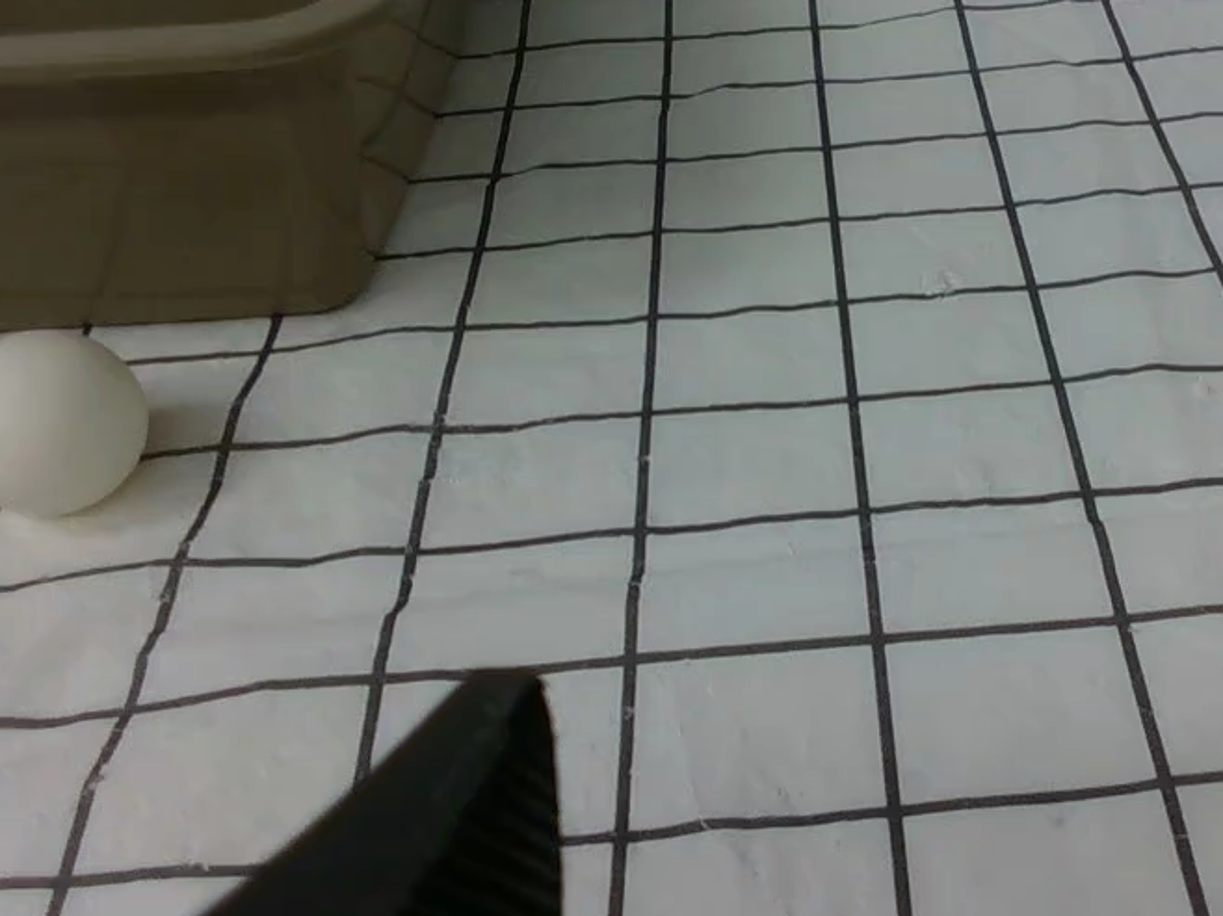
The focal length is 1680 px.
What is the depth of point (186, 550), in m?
0.358
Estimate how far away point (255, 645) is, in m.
0.333
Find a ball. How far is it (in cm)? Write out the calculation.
Position in the image: (45, 409)
Edge pixels: (3, 508), (87, 338)
Apparent span = √((87 - 3)² + (508 - 338)²) = 190 px
Real span ≈ 3.9 cm
Depth = focal length × real span / apparent span = 1680 × 3.9 / 190 = 34.5 cm
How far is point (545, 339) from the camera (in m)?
0.414
